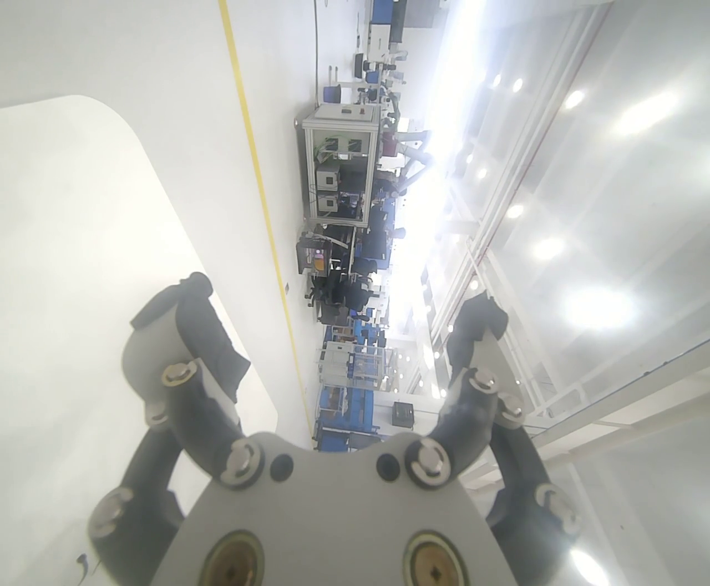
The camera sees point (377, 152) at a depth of 2.82 m.
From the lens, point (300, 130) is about 2.77 m away.
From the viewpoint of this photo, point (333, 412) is 6.06 m away.
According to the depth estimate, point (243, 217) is 1.80 m from the camera.
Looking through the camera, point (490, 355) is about 0.09 m away.
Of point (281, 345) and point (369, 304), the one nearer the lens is point (281, 345).
